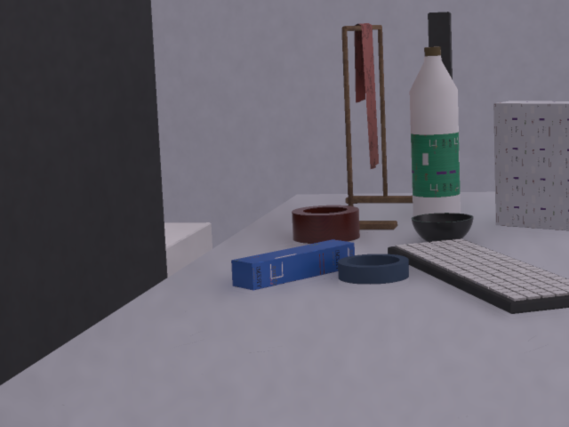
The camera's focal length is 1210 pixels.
The distance between the lens and the spot at pixel (416, 181) is two hundred twenty-two centimetres.
Out of the bowl at (442, 226) and the keyboard at (488, 275), closest to the camera is the keyboard.
Of the spot at pixel (346, 213) and the spot at pixel (278, 266), the lower depth value goes to the spot at pixel (278, 266).
The estimated depth of the spot at pixel (75, 15) from the camera is two hundred twenty-four centimetres.
